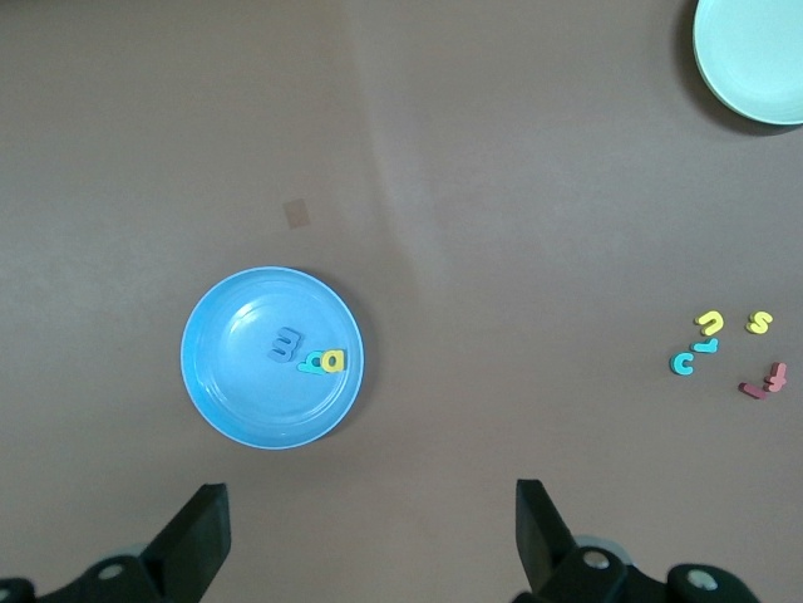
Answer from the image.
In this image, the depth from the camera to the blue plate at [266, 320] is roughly 21 inches.
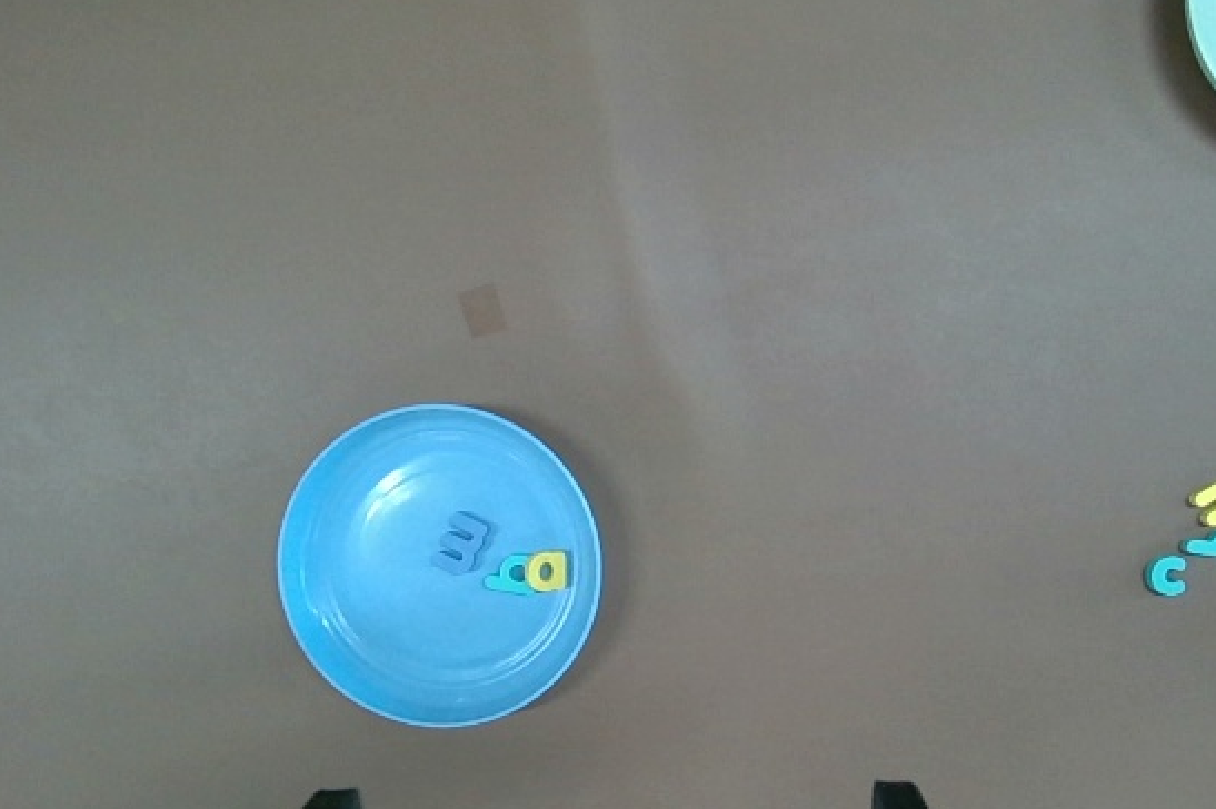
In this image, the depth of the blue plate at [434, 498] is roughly 21 inches.
